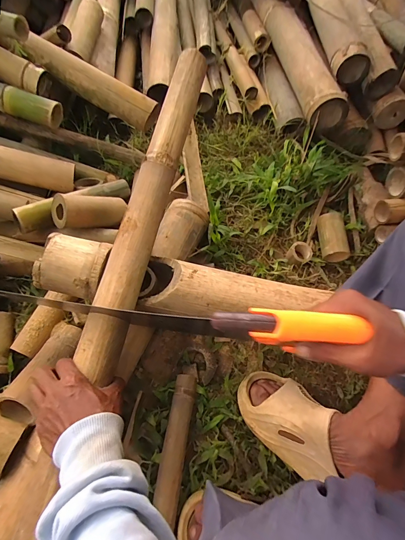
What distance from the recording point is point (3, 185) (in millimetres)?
591

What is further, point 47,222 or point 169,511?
point 47,222

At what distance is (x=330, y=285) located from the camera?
652mm

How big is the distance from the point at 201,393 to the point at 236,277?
0.210 metres

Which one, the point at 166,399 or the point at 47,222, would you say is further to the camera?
the point at 47,222

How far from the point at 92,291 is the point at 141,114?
0.410 metres

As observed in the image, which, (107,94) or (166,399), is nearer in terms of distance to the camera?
(166,399)

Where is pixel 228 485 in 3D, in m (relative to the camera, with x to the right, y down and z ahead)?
(0.039, 0.331, 0.471)

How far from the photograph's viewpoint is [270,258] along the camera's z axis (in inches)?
26.00

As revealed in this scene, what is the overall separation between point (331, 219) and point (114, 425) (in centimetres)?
57.6

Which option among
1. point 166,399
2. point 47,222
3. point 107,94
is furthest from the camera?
point 107,94

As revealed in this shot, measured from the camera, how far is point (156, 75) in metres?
0.778

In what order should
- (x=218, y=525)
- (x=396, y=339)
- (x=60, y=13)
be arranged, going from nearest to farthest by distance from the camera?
(x=218, y=525)
(x=396, y=339)
(x=60, y=13)

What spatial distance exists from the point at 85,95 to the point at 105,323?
1.740 ft

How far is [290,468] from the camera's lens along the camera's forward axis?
45.7cm

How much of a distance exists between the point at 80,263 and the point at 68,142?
1.239ft

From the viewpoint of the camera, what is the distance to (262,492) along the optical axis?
46.2 centimetres

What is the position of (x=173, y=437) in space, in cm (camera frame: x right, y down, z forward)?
(-4.4, 25.6, 47.0)

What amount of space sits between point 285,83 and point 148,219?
668 millimetres

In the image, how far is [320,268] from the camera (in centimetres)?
66.5

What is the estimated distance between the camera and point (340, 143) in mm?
806

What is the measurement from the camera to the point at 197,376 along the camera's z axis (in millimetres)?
536

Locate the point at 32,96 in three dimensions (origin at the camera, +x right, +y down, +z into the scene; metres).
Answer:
(-0.331, -0.338, 0.596)
